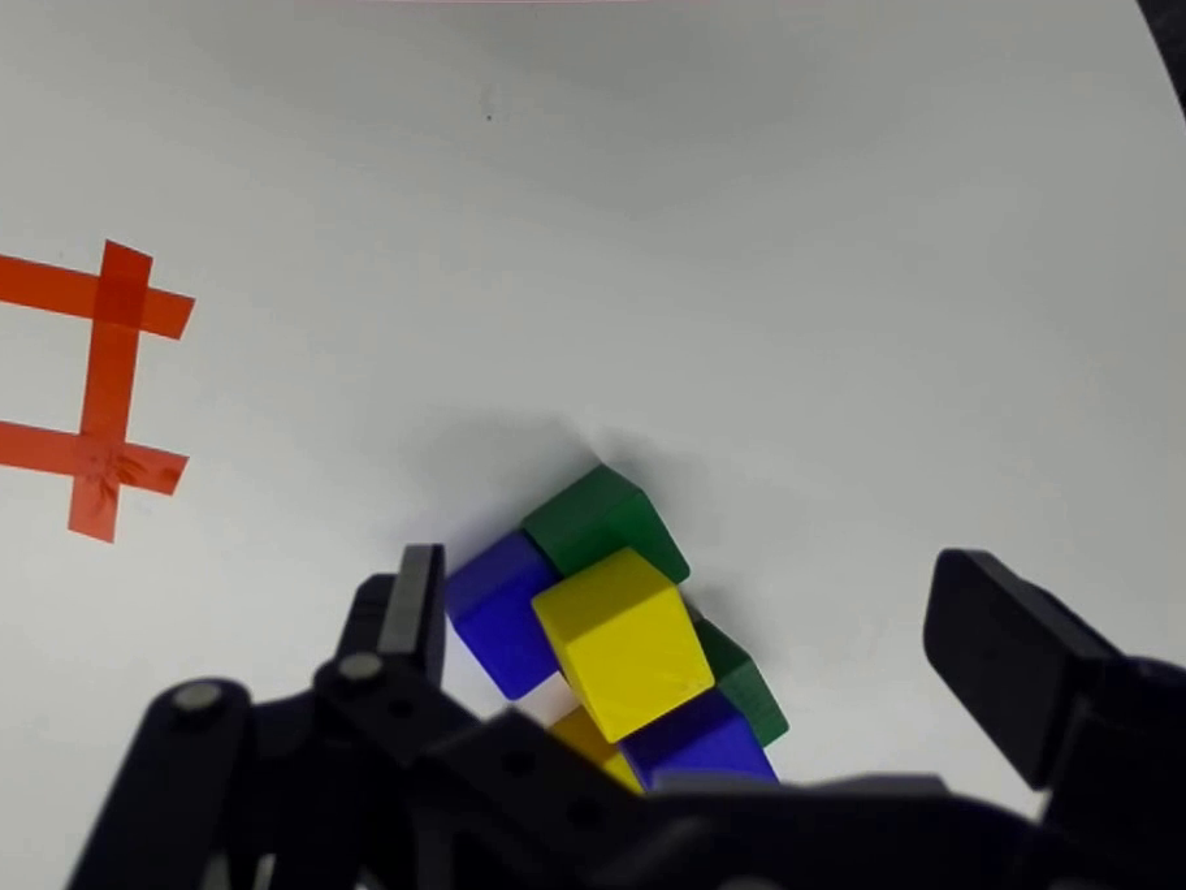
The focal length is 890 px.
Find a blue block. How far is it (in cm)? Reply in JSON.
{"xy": [497, 583], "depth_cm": 38.0}
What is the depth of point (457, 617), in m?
0.378
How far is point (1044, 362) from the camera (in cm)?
48.0
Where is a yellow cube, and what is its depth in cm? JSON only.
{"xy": [611, 613], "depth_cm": 33.8}
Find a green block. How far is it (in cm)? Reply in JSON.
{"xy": [601, 518], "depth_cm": 38.0}
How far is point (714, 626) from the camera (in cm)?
46.8
